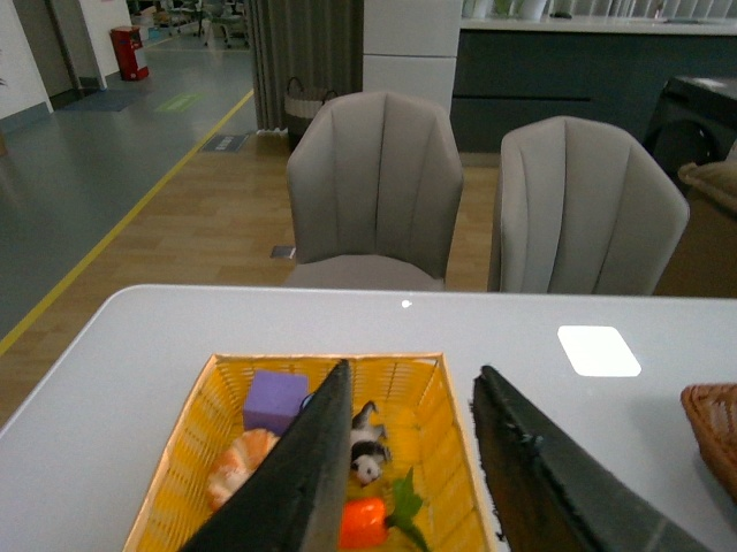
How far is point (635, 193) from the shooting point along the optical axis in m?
1.073

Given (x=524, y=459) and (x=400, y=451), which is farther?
(x=400, y=451)

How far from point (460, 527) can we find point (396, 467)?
9.6cm

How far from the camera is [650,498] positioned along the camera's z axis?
0.467 m

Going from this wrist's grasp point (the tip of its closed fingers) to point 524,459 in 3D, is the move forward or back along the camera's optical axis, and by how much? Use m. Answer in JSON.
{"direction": "back", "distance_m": 0.028}

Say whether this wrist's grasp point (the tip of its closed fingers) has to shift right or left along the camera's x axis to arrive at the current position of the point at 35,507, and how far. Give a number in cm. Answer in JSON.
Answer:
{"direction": "left", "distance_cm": 33.7}

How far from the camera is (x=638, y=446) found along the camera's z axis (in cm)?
51.9

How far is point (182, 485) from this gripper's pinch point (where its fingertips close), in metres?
0.400

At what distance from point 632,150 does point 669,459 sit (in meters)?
0.822

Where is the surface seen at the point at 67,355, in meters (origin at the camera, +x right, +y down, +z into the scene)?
(-0.418, 0.103, 0.634)

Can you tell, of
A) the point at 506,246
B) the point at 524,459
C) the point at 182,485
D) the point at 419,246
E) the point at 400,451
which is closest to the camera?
the point at 524,459

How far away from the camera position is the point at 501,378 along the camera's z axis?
91mm

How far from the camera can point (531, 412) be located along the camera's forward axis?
0.080m

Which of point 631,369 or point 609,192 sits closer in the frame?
point 631,369

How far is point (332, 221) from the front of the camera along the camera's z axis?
1303 mm

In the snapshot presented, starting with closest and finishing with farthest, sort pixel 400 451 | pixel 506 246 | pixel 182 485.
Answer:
pixel 182 485
pixel 400 451
pixel 506 246

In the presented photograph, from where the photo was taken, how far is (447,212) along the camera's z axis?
45.56 inches

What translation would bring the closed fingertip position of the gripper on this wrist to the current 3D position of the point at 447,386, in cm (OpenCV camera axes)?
(7.7, 9.2, 39.4)

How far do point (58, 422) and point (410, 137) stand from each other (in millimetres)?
949

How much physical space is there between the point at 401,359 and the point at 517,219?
23.33 inches

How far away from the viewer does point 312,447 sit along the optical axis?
0.072 m

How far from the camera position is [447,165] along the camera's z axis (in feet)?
3.670

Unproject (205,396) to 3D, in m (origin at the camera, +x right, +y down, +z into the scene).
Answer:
(-0.175, 0.123, 0.496)

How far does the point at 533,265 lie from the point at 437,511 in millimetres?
800

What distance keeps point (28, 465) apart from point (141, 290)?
331 millimetres

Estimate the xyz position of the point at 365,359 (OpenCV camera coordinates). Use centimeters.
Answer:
(-0.2, 8.9, 53.1)

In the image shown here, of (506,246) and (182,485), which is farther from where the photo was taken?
(506,246)
